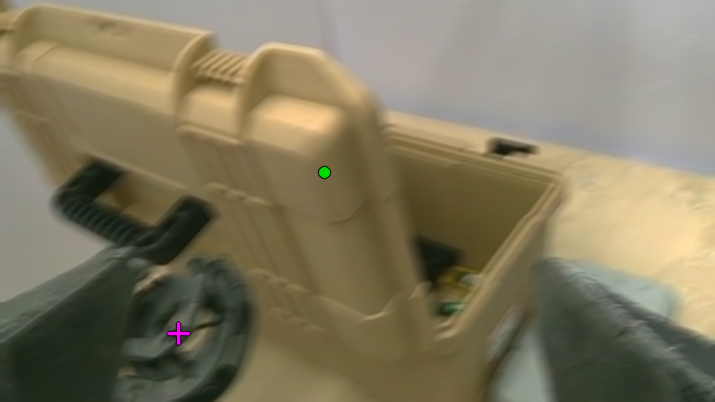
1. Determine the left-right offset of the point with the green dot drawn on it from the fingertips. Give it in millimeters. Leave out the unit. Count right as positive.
-16
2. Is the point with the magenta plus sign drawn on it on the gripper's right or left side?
left
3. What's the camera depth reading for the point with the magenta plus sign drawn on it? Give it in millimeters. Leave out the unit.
333
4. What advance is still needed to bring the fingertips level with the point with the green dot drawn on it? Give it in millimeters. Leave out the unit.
145
